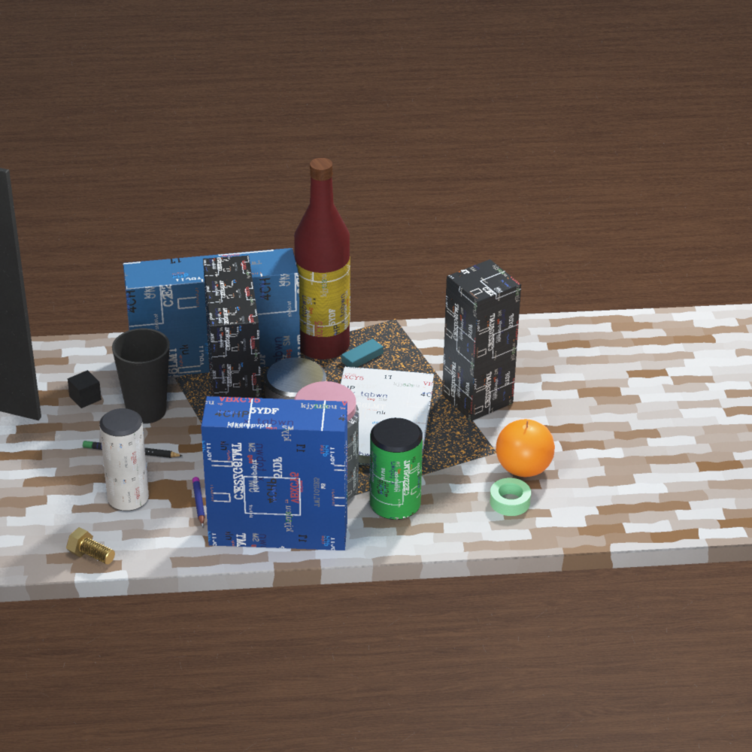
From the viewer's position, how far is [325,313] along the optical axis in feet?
8.72

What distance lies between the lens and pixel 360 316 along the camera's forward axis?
3913 millimetres

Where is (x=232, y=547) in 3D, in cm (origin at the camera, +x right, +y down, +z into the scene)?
(-18.0, 21.6, 241.0)

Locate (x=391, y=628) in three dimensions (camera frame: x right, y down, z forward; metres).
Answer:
(0.026, 0.425, 3.233)

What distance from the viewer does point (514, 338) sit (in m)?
2.56

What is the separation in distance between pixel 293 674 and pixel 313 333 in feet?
2.37

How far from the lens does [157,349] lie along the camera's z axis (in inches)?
101.75

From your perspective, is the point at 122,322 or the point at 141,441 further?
the point at 122,322

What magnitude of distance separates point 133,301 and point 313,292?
0.812 ft

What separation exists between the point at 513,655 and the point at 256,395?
89.1 centimetres

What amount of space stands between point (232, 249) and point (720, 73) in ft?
4.53

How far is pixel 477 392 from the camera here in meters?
2.58

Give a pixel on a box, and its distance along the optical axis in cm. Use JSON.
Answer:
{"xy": [480, 339], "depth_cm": 252.3}

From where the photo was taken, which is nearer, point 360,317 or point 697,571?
point 697,571

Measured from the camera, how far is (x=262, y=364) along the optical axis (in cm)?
268.9

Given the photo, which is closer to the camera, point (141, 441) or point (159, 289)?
point (141, 441)

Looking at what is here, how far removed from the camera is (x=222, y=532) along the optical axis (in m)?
2.40

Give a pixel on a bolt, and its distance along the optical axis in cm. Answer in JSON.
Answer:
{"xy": [89, 547], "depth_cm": 237.7}

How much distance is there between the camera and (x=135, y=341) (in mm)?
2582
